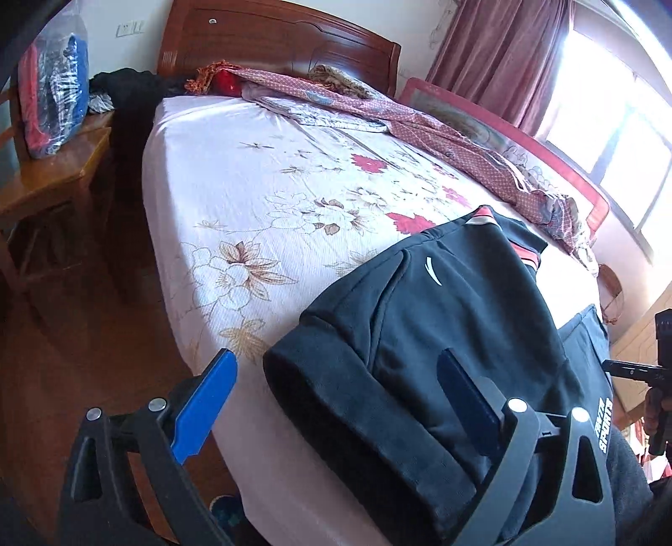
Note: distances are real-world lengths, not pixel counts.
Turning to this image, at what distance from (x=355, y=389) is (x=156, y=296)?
0.812 meters

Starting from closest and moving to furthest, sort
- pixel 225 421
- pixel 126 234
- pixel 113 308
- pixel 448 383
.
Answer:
pixel 448 383, pixel 225 421, pixel 113 308, pixel 126 234

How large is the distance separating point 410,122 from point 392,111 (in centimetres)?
9.4

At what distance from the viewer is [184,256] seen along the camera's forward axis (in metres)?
0.183

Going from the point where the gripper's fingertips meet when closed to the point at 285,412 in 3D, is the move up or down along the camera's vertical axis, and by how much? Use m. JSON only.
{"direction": "down", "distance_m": 0.037}

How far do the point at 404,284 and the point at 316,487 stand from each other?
16.4 centimetres

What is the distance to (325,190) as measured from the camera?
0.340 meters

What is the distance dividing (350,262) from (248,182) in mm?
175

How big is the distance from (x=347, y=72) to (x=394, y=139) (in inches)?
45.36

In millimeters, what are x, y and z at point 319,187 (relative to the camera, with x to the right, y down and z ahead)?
(-23, -132, 344)

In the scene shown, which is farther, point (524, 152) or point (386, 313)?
point (524, 152)

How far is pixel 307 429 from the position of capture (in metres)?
0.120

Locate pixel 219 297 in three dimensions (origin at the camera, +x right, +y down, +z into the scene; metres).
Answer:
(-0.081, 0.010, 0.168)

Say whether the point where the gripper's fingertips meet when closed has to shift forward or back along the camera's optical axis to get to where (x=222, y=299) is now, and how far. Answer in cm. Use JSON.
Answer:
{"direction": "forward", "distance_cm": 3.7}

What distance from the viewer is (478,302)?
0.246 meters

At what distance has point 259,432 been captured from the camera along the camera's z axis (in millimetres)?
118

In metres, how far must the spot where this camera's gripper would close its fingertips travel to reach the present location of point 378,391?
0.034

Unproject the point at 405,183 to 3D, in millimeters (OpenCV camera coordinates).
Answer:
(142, -200, 485)

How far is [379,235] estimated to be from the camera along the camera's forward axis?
0.296 metres

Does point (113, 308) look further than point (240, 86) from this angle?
No

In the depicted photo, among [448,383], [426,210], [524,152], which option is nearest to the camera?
[448,383]

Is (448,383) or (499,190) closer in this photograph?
(448,383)

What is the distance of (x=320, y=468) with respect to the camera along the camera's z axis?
0.113 m

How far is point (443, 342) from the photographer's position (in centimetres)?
18.8

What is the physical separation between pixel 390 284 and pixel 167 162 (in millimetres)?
350

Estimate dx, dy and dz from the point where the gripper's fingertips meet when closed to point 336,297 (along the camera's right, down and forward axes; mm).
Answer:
(1, -26, 34)

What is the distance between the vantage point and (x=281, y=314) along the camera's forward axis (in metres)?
0.176
